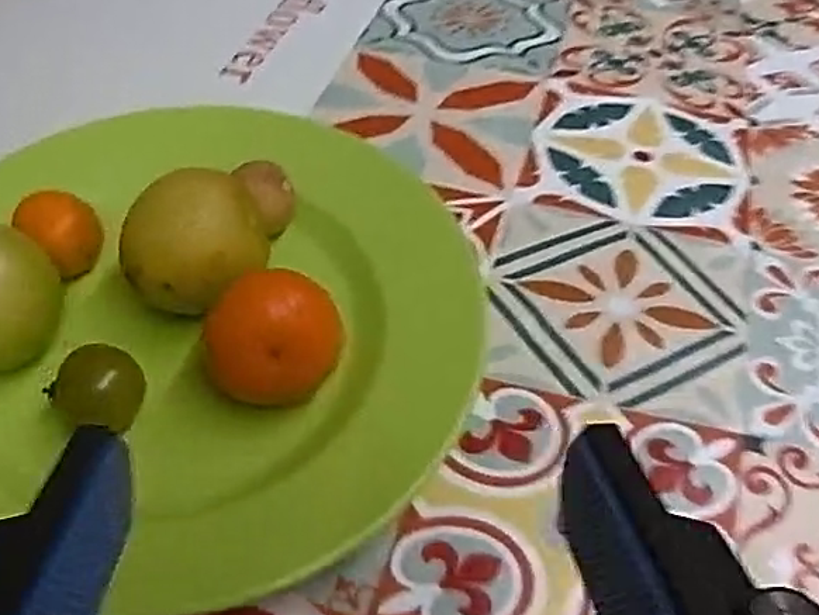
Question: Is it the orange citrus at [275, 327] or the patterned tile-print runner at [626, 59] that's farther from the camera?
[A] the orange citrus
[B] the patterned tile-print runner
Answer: B

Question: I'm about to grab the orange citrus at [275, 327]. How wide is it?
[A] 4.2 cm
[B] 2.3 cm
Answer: A

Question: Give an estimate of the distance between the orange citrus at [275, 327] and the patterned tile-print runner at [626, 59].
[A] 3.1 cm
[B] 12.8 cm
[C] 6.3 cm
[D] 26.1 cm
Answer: D

